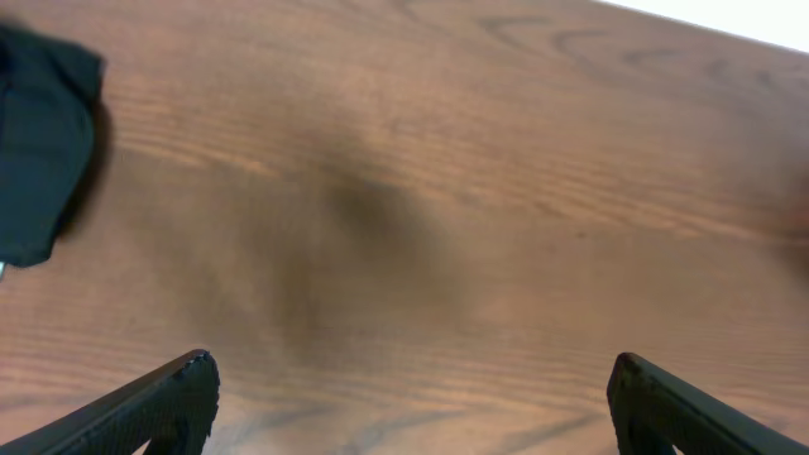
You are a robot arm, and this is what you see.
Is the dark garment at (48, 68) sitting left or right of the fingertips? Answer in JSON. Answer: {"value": "left"}
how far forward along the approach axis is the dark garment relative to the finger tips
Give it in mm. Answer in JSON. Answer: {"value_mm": 259}
